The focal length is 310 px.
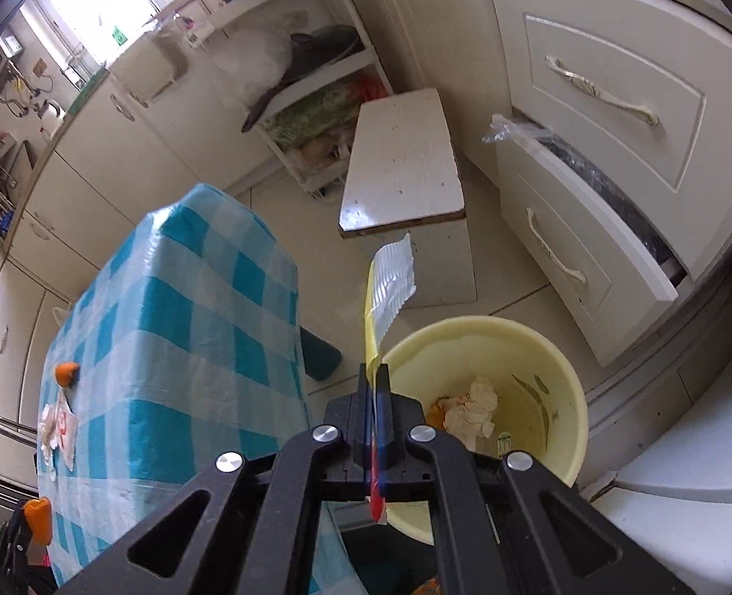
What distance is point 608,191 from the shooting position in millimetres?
236

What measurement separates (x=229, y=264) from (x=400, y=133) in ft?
1.130

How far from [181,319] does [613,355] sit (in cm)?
49.6

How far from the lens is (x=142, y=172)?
0.819 meters

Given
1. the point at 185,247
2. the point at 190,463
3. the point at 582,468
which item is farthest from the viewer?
the point at 582,468

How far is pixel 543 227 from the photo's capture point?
1.205 feet

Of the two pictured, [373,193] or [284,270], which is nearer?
[373,193]

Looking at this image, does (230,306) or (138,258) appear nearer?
(138,258)

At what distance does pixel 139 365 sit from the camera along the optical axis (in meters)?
0.175

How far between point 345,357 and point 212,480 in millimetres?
559

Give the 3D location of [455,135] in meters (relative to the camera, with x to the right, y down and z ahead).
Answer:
(0.200, -0.368, 0.604)

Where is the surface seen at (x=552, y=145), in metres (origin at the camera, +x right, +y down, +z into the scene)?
(0.225, -0.185, 0.287)

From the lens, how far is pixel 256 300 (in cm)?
37.8

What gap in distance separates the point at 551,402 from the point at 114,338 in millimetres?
444

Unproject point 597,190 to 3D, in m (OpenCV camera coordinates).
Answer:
(0.250, -0.117, 0.246)

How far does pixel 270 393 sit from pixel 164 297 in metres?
0.155

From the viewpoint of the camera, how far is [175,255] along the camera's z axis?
0.852 ft

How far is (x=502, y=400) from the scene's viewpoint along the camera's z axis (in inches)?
15.68

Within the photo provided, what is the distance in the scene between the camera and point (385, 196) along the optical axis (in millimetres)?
400

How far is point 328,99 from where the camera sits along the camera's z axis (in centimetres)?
66.7

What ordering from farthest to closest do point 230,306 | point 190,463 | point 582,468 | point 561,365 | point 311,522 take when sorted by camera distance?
point 582,468 → point 230,306 → point 561,365 → point 190,463 → point 311,522

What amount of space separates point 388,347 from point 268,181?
822 mm
